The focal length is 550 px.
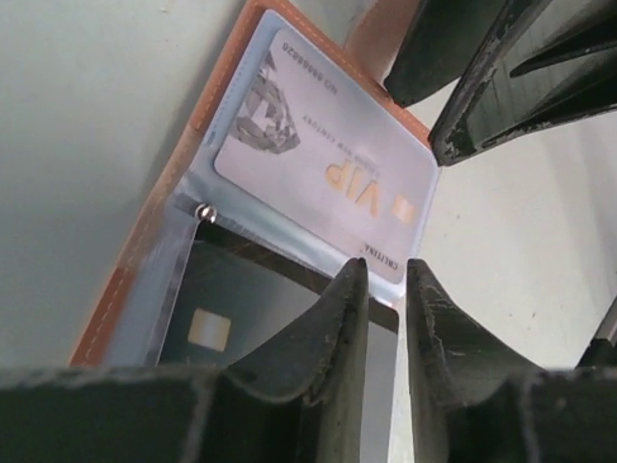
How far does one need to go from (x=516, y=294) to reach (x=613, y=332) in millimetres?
135

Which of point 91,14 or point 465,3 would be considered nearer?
point 91,14

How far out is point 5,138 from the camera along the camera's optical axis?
13.5cm

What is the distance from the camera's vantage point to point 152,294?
144 mm

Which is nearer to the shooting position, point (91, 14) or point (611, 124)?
point (91, 14)

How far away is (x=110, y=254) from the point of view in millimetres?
148

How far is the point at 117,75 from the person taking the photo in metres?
0.151

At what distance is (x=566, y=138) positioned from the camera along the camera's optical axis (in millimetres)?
330

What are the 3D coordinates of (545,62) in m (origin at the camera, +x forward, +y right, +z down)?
(0.152, 0.071, -0.051)

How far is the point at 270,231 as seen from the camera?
0.539ft

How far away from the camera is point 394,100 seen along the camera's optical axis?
0.205 metres

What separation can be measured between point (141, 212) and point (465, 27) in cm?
12.9

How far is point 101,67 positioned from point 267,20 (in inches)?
2.10

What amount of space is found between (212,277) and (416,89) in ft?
0.355

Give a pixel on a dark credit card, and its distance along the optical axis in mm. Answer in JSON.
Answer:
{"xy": [231, 325], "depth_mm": 149}

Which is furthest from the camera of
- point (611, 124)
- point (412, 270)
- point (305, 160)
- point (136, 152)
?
point (611, 124)

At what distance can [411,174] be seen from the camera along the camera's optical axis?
21.0 cm

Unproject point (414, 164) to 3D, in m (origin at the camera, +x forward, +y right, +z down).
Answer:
(0.212, 0.043, -0.027)

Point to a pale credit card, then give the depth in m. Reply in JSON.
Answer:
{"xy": [321, 154], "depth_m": 0.180}
